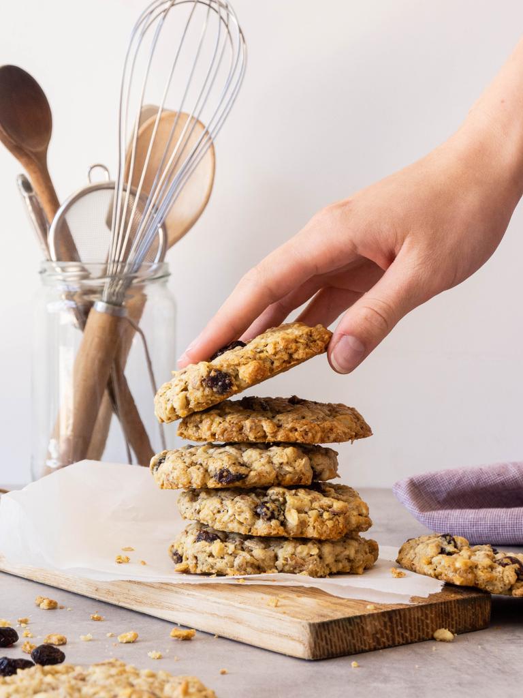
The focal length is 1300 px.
The fine mesh sieve at (x=97, y=223) lies at roughly 0.86m from the camera.
The stack of cookies at (x=261, y=467) lies at roughly 0.65m from the camera.
The glass jar at (x=125, y=381) lies at roughly 0.85m from the camera.
The point at (x=273, y=474) lies at roughly 0.65m from the camera.
The point at (x=81, y=589) lies at roughly 0.67m from the camera.
The point at (x=395, y=221) lies at roughly 0.67m from the camera.
